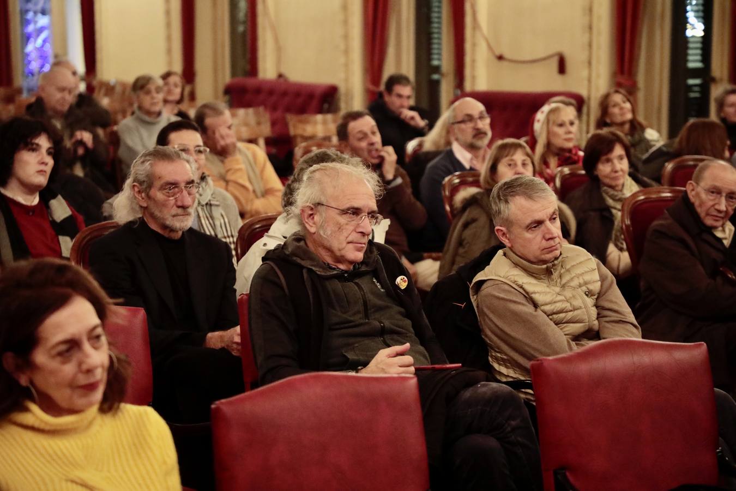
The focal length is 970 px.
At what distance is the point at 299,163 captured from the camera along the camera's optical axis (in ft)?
11.6

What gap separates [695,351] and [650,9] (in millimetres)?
6531

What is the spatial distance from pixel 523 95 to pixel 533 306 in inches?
241

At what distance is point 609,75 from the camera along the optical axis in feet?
27.9

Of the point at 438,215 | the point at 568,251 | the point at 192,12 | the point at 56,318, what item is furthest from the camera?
the point at 192,12

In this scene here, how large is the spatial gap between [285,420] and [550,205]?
1356 mm

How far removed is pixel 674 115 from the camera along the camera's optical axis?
27.1 feet

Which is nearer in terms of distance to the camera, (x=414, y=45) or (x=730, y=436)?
(x=730, y=436)

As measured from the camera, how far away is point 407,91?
8078 millimetres

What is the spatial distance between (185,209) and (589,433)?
1.70m

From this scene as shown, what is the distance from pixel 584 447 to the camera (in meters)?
2.21

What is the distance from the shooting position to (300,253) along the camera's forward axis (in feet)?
8.98

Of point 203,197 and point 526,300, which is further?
point 203,197

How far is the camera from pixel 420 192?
5.65 meters

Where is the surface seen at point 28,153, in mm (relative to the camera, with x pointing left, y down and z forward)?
(1333, -361, 3795)

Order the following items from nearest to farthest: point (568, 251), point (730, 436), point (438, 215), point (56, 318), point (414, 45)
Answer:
point (56, 318) → point (730, 436) → point (568, 251) → point (438, 215) → point (414, 45)

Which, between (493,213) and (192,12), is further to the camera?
(192,12)

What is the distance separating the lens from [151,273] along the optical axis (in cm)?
322

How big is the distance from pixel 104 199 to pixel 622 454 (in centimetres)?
327

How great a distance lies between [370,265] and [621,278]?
2286 millimetres

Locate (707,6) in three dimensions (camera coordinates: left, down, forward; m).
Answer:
(-2.80, -1.97, 7.97)

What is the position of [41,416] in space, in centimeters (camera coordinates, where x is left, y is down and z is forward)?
(59, 31, 175)

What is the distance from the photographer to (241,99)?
12.0 m
